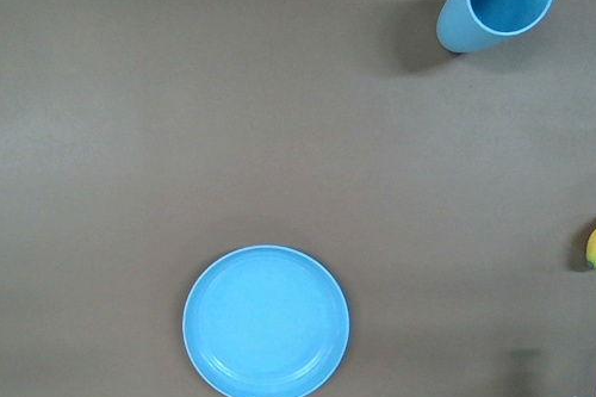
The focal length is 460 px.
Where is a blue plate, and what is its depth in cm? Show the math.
Pixel: (265, 321)
Edges: (182, 325), (348, 325)
Span in pixels = 348 - 182 = 166 px
Real span ~ 20.0 cm
Distance from the camera = focal length * real span / span in pixels = 460 * 20.0 / 166 = 55.4 cm
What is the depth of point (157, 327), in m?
0.575
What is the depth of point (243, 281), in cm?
55.7
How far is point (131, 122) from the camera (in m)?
0.533
